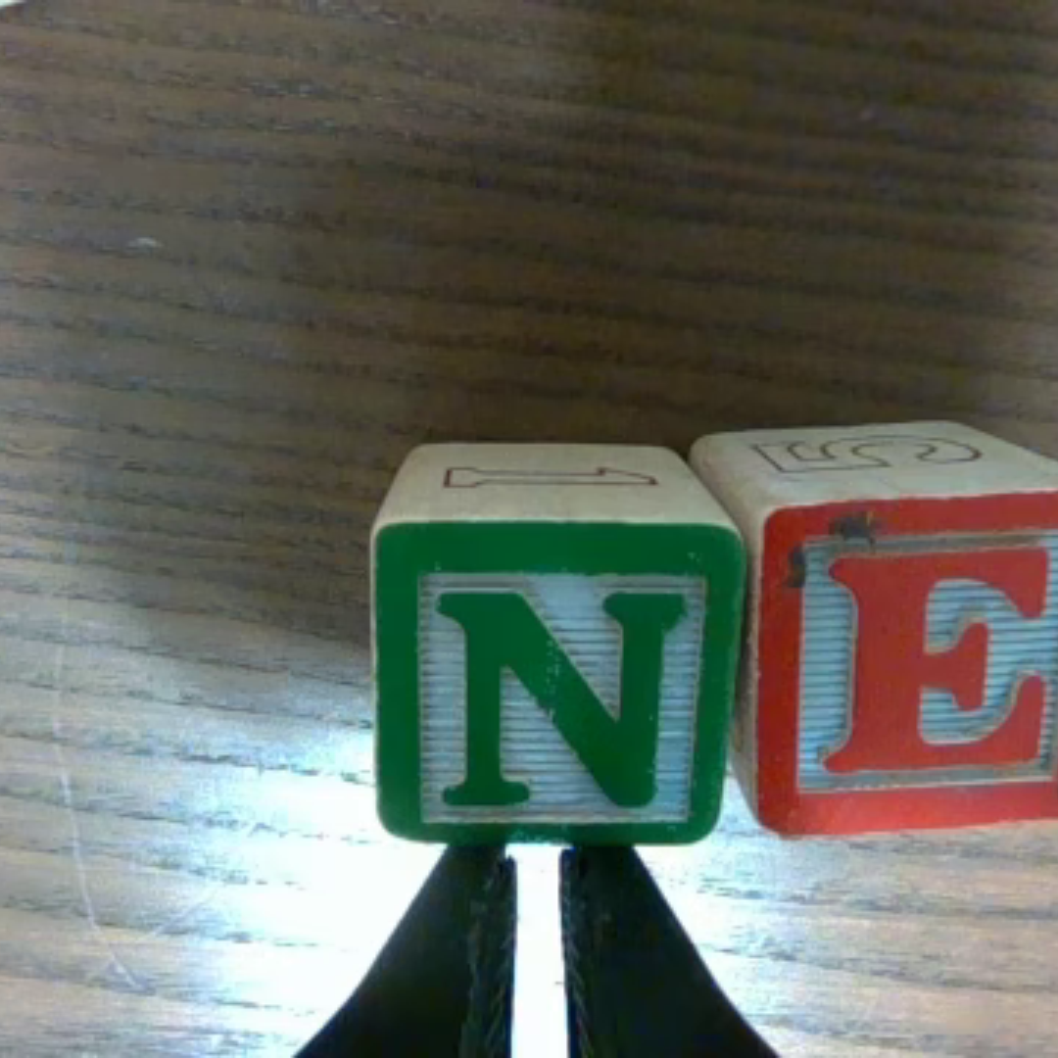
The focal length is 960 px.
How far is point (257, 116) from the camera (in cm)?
9.3
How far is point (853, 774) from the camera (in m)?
0.079
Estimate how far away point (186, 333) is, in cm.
9.9
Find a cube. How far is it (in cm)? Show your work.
Location: (559, 553)
Opposite edges: (374, 643), (739, 643)
Size in pixels = 739 - 374 = 365 px
Actual size ≈ 2.9 cm
Distance from the camera = focal length · actual size / size in pixels = 960 · 2.9 / 365 = 7.6 cm
